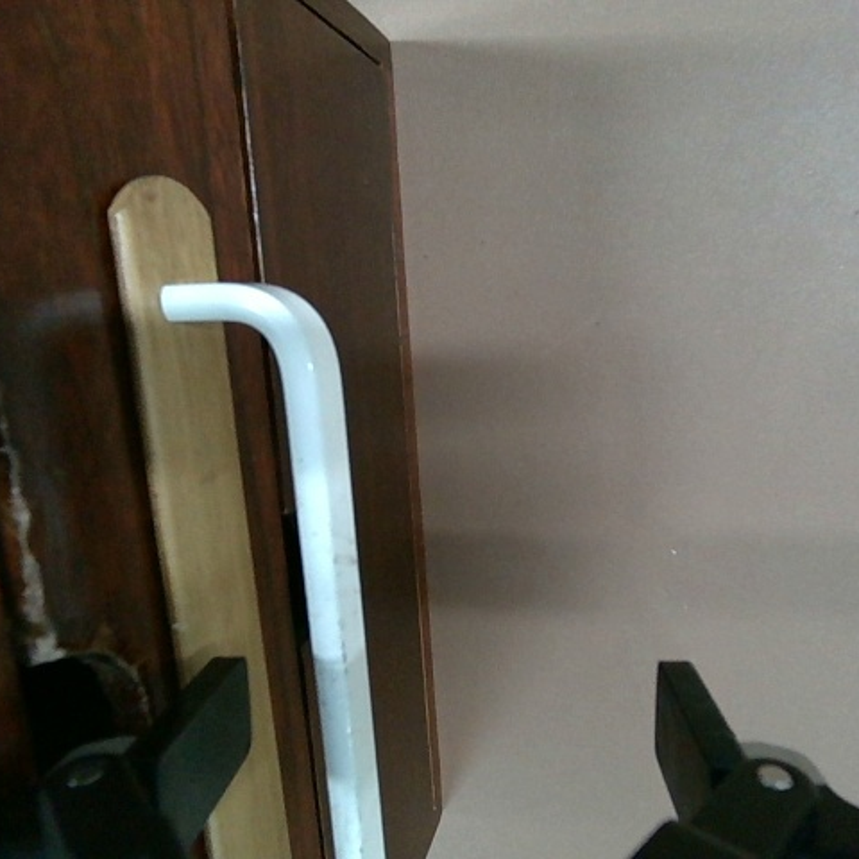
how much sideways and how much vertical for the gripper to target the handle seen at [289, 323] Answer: Approximately 30mm left and 87mm up.
